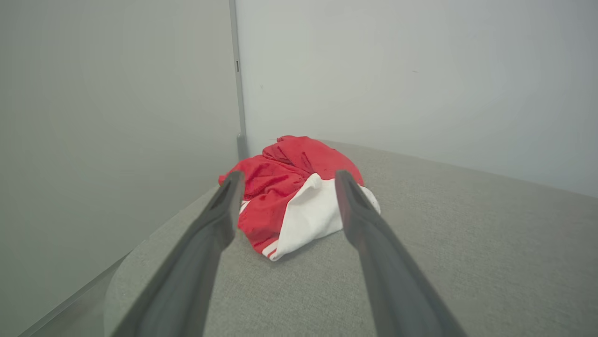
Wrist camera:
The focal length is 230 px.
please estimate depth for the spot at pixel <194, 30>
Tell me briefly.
67.0 cm, roughly.

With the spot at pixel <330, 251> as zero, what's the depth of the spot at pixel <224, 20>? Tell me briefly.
Roughly 47.8 cm farther from the camera.

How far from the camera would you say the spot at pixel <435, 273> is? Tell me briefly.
Approximately 24.3 cm.

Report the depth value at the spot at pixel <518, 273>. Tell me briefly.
The camera is 23.6 cm from the spot at pixel <518, 273>.

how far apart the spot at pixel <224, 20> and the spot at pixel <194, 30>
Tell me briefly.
Roughly 13.1 cm.

